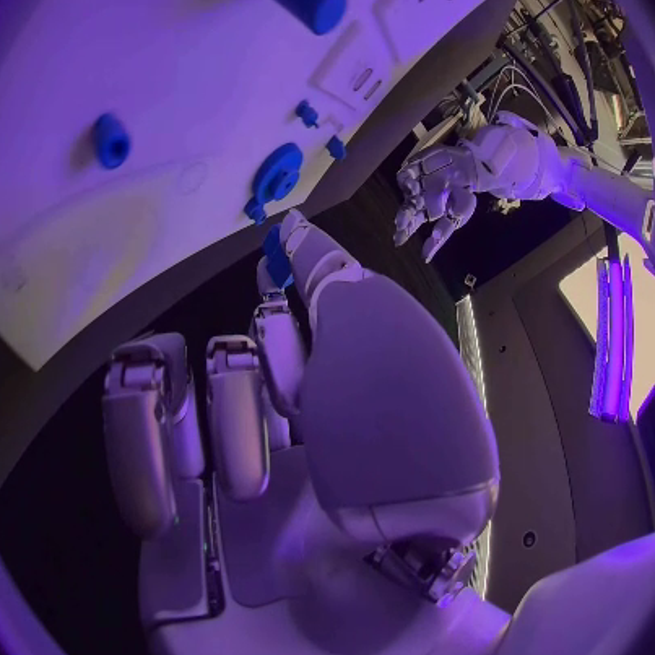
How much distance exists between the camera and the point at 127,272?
0.398ft

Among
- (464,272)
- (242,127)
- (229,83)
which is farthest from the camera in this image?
(464,272)

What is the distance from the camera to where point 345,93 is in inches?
6.03

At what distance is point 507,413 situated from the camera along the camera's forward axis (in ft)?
4.248

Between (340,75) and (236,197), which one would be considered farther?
(236,197)

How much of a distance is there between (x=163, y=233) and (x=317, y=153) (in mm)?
197

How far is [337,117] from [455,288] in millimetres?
3172

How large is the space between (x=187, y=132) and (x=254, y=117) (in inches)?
2.15

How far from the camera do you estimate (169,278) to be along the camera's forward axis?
0.199 metres

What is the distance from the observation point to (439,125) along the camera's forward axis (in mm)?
1113

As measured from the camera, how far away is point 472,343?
210.2cm

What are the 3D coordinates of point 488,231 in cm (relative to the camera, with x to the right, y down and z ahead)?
(216.6, -100.4, 236.2)

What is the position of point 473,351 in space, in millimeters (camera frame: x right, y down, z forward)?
(1535, 218, 2005)

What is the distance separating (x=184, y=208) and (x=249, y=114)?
0.239ft

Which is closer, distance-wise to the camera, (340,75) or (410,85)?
(340,75)

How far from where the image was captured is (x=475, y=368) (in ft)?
6.027

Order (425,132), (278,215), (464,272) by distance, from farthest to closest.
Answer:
(464,272) → (425,132) → (278,215)

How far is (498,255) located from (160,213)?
3455 mm

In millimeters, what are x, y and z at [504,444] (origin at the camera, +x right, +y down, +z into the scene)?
(1235, 668, 1162)

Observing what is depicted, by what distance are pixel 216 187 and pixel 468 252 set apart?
3248mm

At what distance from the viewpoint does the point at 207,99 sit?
0.074 m

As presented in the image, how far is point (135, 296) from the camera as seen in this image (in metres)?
0.161

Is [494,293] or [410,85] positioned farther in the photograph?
[494,293]
